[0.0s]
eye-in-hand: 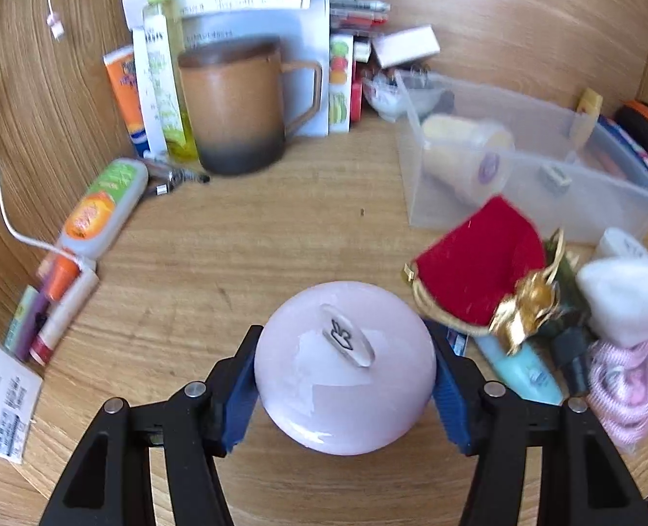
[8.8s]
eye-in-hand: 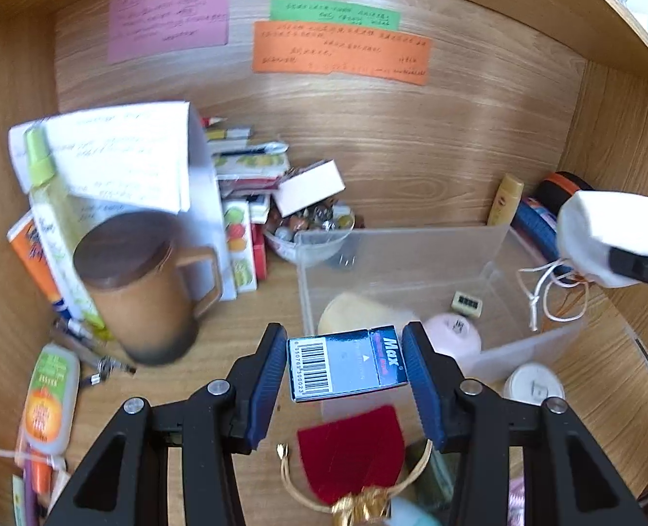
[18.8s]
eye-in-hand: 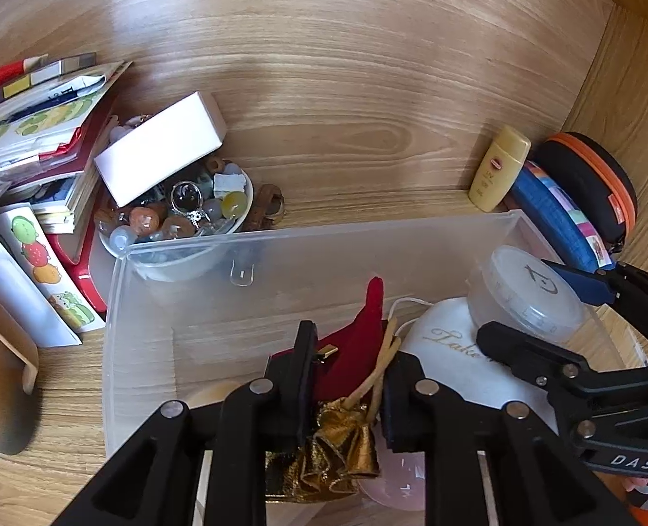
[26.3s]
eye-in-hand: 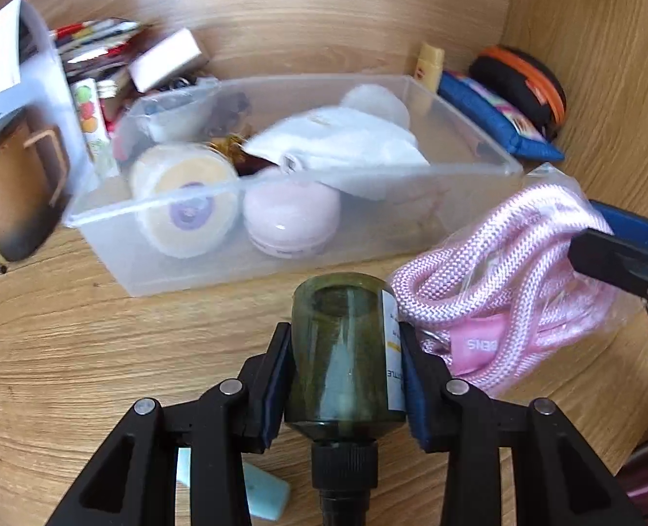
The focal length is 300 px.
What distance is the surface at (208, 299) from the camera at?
0.17 m

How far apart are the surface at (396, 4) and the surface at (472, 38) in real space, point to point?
0.14 m

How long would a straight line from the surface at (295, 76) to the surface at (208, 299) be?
0.19 m

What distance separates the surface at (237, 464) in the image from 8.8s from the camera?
0.18 m

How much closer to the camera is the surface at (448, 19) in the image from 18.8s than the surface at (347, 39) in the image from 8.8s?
0.09 m

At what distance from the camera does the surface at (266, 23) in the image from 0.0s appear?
0.21 m

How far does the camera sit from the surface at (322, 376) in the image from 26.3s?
0.08 m

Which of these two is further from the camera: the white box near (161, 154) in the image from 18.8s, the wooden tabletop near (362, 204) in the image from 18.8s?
The wooden tabletop

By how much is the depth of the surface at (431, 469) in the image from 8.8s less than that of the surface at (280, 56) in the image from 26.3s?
0.15 m

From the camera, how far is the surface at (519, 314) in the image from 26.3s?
0.10 m

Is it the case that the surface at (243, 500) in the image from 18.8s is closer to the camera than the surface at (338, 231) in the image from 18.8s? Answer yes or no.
Yes

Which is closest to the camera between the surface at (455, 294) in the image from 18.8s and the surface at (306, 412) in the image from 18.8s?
The surface at (306, 412) in the image from 18.8s

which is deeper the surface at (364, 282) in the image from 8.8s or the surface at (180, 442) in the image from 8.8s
The surface at (364, 282) in the image from 8.8s

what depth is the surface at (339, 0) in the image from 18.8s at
0.15 m

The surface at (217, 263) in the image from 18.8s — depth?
0.15 m

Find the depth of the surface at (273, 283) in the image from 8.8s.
0.33 m

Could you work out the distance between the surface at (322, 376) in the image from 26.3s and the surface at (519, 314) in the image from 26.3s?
0.08 m

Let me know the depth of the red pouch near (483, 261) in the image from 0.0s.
0.15 m

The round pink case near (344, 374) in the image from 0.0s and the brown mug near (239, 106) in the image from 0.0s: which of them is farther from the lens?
The brown mug

